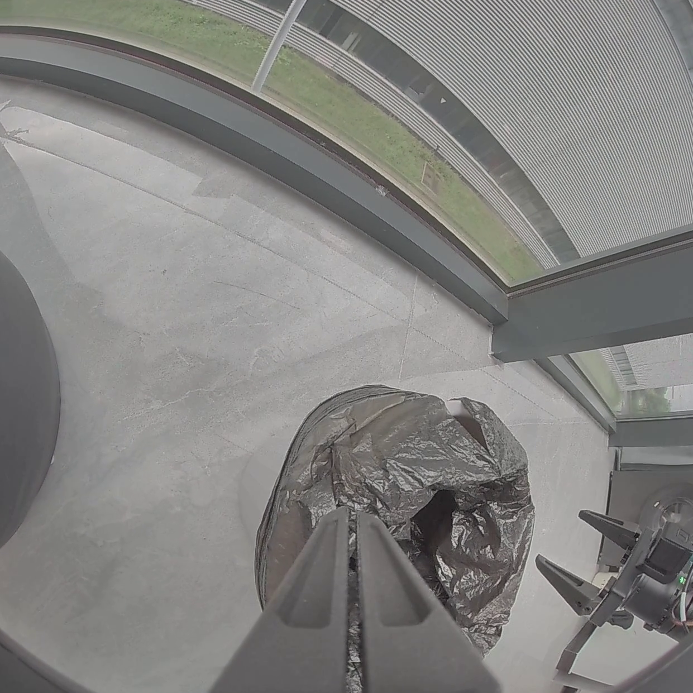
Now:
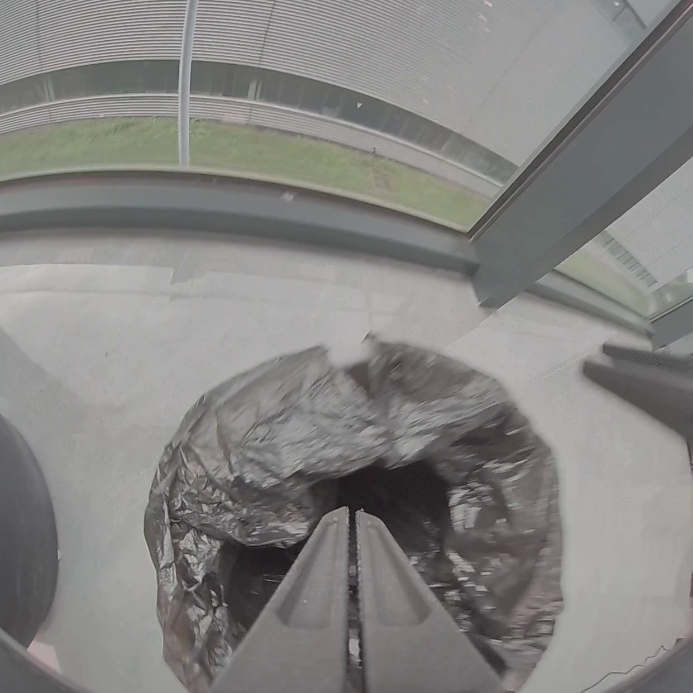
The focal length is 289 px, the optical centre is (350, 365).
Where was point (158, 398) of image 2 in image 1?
[204, 336]
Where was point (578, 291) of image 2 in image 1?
[571, 372]
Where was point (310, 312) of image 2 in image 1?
[361, 307]
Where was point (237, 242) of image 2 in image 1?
[320, 211]
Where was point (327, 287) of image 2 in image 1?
[382, 289]
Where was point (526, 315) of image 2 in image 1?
[523, 375]
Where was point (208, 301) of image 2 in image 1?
[278, 259]
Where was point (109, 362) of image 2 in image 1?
[164, 281]
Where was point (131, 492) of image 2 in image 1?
[150, 418]
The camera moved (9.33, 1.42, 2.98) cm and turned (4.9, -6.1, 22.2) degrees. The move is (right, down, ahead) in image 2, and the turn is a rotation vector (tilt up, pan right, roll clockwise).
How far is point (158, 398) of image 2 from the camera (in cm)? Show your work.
Match in image 1: (204, 336)
Lens distortion: too large to triangulate
Depth ≈ 29.9 cm
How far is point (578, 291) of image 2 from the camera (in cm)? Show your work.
Match in image 1: (571, 372)
Lens distortion: too large to triangulate
Depth ≈ 69.6 cm
